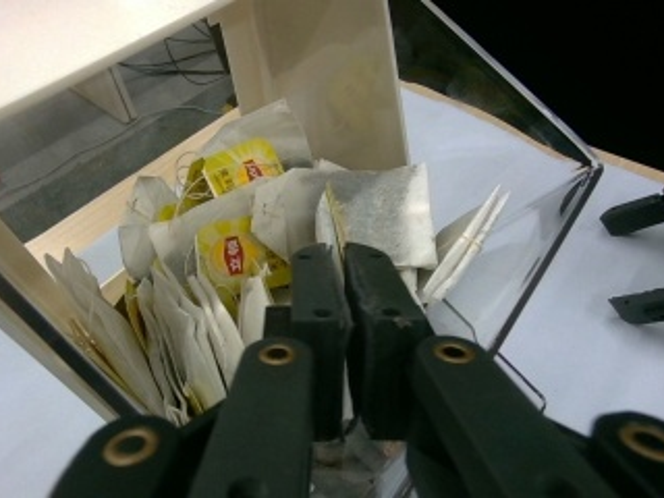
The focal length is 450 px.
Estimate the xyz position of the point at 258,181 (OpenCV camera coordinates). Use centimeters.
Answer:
(-2.7, -2.5, 16.4)

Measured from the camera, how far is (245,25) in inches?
6.95

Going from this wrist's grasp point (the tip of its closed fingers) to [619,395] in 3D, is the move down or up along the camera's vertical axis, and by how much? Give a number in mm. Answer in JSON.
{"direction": "down", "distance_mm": 84}

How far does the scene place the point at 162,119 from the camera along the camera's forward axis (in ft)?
5.326

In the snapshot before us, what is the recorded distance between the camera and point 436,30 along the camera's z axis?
135mm

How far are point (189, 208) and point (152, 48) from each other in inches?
83.91

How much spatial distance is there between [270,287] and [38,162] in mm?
1724

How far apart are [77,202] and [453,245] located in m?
1.489

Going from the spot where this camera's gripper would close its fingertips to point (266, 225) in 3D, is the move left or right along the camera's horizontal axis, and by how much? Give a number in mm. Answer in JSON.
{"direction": "left", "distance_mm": 23}

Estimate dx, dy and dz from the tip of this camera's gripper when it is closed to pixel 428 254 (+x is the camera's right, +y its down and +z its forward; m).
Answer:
(0.028, -0.006, 0.027)

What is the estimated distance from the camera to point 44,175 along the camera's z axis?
1455 mm

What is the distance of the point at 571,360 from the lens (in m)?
0.309

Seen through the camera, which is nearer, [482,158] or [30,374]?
[30,374]

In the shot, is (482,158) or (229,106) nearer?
(482,158)

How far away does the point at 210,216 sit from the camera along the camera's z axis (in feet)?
0.509

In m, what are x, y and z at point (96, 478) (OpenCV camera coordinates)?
(-0.026, 0.026, 0.048)

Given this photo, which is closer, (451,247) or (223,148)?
(451,247)

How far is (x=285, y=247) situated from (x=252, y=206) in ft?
0.084

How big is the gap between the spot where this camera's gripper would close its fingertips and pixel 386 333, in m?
0.038

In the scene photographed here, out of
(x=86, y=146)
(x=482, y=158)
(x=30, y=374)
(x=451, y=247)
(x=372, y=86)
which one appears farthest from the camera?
(x=86, y=146)

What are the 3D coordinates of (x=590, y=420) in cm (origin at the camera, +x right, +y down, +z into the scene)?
(15.7, 10.4, 28.4)

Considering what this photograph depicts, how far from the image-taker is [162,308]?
125 mm

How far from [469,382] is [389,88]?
0.393 ft

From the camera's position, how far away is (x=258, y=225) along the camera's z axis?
0.148m

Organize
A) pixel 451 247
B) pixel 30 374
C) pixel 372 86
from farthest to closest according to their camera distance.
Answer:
1. pixel 30 374
2. pixel 372 86
3. pixel 451 247

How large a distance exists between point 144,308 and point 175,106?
1.722m

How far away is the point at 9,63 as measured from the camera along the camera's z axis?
0.082 metres
